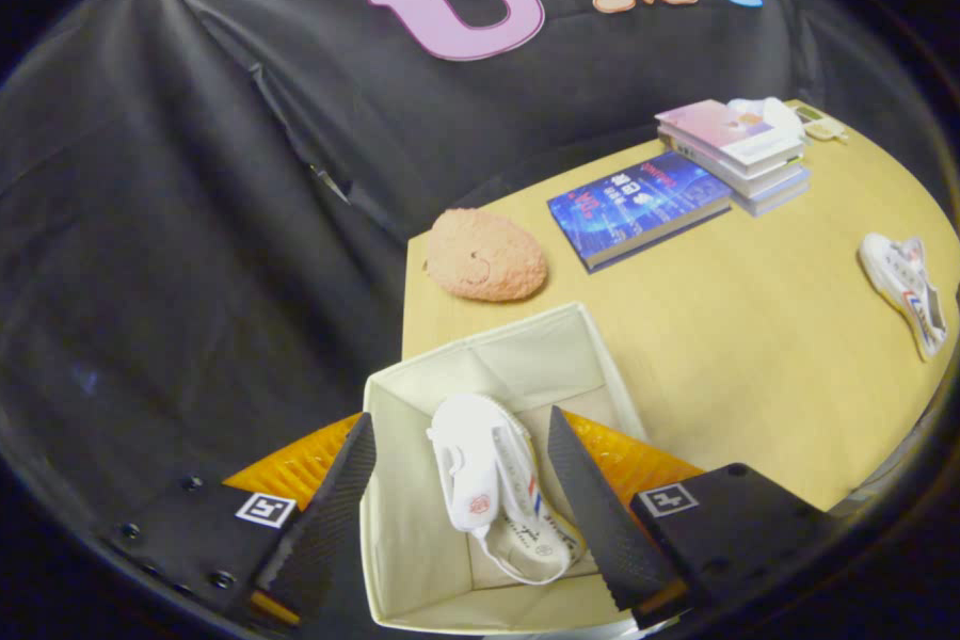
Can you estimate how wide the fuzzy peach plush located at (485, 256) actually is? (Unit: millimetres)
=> I'd estimate 167 mm.
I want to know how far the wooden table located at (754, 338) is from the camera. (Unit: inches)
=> It's roughly 11.1 in from the lens.
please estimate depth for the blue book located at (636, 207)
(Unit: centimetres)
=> It's roughly 45.4 cm from the lens.
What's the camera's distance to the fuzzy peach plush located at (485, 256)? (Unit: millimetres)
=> The camera is 444 mm from the fuzzy peach plush located at (485, 256).
